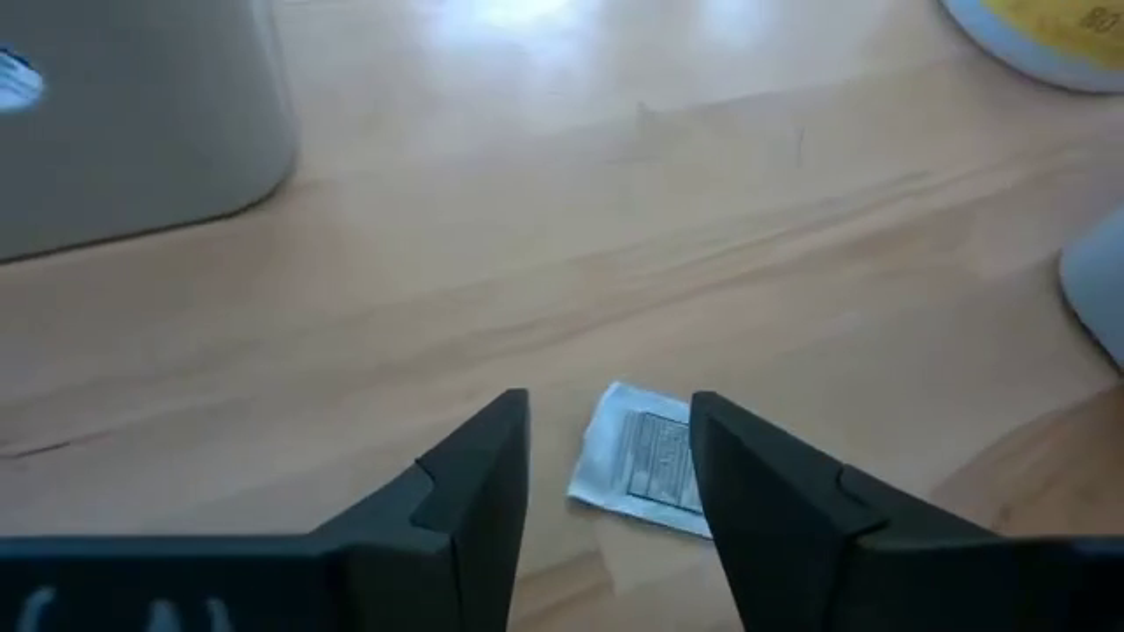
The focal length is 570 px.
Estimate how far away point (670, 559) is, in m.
0.136
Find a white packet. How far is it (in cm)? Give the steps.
Position in the image: (634, 473)
Opposite edges: (638, 516), (672, 398)
Span in the image = √((672 - 638)² + (516 - 398)²) = 123 px
Physical span ≈ 3.2 cm
Depth = focal length · physical span / span in the image = 570 · 3.2 / 123 = 14.8 cm
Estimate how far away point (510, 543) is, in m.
0.085
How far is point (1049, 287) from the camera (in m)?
0.185
